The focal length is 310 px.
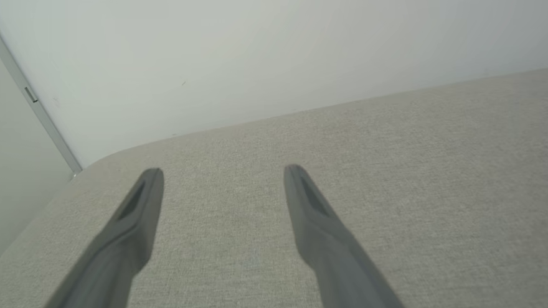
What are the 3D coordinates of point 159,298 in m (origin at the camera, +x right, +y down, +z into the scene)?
(-0.087, 0.111, 0.223)

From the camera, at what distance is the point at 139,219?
0.080 metres

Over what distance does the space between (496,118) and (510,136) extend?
4.1cm

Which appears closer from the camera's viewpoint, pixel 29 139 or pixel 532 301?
pixel 532 301

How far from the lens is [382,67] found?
613 mm

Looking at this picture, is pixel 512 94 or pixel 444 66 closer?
pixel 512 94

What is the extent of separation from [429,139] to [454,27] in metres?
0.367

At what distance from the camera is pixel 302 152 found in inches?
13.95

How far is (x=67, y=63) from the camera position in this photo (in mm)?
603

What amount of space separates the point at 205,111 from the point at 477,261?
0.561 m

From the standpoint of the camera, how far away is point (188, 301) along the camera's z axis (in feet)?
0.712

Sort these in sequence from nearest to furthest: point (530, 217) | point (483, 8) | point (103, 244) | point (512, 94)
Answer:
1. point (103, 244)
2. point (530, 217)
3. point (512, 94)
4. point (483, 8)

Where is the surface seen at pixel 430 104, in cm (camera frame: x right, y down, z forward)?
(19.5, -6.2, 40.2)

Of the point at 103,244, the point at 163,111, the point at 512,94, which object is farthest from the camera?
the point at 163,111

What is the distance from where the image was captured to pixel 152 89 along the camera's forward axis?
63.7 centimetres

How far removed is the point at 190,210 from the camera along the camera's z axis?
30.2 centimetres

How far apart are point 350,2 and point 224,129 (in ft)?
1.062

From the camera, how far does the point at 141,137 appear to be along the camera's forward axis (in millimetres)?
701

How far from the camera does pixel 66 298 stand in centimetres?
5.8

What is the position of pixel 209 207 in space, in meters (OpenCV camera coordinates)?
(-0.064, 0.054, 0.299)

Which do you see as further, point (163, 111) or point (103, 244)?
point (163, 111)

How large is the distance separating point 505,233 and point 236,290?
0.189m

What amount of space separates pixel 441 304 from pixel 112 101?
0.687 metres
